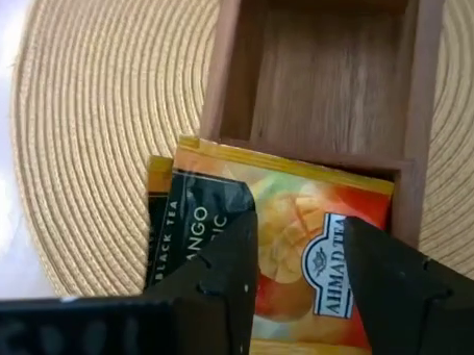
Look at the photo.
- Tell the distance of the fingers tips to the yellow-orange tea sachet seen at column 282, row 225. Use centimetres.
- 0.8 cm
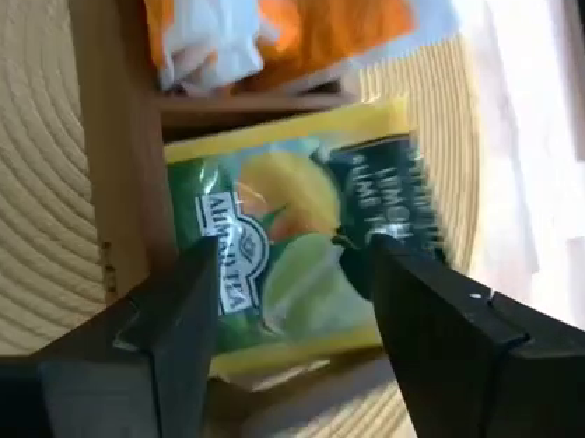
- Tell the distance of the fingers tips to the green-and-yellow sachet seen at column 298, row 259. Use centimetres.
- 0.7 cm
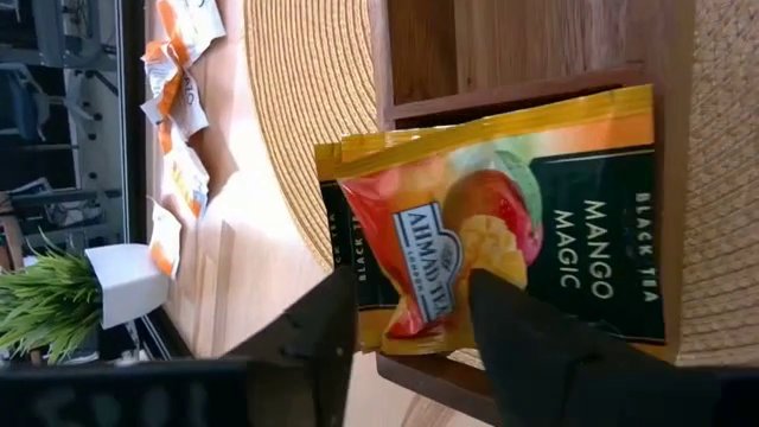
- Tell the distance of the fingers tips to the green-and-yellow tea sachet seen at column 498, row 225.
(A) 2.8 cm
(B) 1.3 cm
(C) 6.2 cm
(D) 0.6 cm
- A
